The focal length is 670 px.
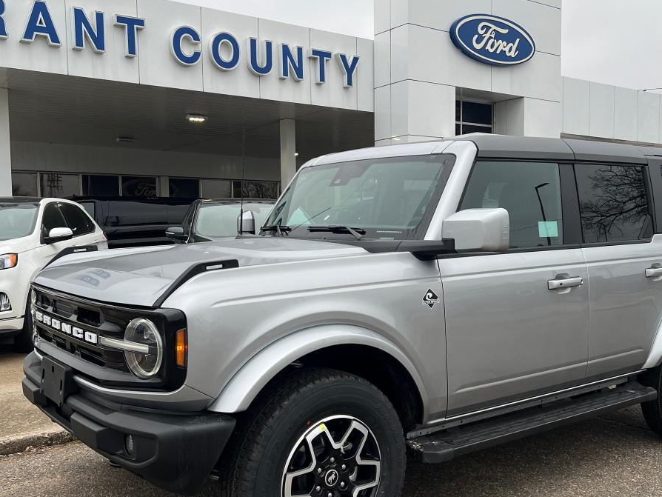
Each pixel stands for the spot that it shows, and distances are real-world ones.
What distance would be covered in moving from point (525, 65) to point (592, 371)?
15.7 m

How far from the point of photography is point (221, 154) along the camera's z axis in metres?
23.8

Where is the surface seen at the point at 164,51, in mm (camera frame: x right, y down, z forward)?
(-3113, -3656, 12724)

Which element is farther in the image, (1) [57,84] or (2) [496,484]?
(1) [57,84]

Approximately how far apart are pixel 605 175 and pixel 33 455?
4.14 meters

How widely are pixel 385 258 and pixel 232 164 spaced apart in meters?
21.7

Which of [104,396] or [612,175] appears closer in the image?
[104,396]

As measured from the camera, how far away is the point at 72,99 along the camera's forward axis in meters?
14.2

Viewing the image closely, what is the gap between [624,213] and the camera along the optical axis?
4.35m

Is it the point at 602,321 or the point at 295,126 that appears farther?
the point at 295,126

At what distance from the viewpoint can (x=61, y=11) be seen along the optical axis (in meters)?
11.6

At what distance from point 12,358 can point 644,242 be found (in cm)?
630

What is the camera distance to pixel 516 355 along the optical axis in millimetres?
3538

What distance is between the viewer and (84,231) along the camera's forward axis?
8.89 metres

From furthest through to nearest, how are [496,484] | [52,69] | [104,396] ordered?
[52,69] > [496,484] > [104,396]

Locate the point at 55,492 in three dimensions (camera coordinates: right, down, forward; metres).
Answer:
(-1.58, 1.39, 3.74)

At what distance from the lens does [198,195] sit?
23833 millimetres

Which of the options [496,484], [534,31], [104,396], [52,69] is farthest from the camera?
[534,31]

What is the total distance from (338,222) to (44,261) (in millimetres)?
4876

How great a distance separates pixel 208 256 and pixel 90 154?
19.5 m

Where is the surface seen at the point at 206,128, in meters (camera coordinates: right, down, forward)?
(-3.37, -3.23, 18.36)

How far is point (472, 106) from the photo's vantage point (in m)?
18.6

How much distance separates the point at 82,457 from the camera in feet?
14.1
